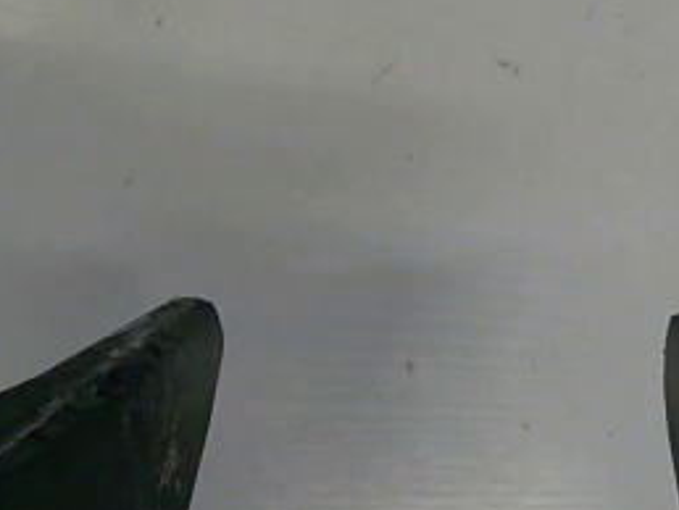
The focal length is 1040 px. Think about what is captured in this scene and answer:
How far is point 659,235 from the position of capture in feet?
0.900

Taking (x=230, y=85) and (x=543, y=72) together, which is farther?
(x=543, y=72)

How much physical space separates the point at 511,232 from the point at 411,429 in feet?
0.178

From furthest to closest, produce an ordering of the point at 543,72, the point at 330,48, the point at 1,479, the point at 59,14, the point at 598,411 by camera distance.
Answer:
1. the point at 598,411
2. the point at 543,72
3. the point at 330,48
4. the point at 59,14
5. the point at 1,479

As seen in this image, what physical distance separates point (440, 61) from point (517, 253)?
0.052 m

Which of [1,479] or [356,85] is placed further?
[356,85]

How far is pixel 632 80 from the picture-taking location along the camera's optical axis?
0.264 meters

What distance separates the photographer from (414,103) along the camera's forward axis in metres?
0.241

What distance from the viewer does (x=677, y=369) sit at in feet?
0.436

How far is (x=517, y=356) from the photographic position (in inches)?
10.30

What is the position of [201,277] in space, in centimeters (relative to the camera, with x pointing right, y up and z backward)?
(-2.9, -0.5, -22.8)

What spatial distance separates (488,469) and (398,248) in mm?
64

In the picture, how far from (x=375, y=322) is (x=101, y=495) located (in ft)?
0.451

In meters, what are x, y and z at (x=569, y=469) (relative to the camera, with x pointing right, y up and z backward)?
(0.062, -0.057, -0.273)

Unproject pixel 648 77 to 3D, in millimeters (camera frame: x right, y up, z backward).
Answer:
(82, 47, -266)

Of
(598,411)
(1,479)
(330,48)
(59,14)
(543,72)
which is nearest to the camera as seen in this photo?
(1,479)

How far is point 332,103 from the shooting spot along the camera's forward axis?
234 millimetres

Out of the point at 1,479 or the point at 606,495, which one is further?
the point at 606,495

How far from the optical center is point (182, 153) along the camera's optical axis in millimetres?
223

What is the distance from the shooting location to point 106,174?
0.218 metres

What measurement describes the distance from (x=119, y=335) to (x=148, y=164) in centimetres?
9.2

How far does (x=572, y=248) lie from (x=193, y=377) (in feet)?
0.470

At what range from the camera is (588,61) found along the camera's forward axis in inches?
10.15
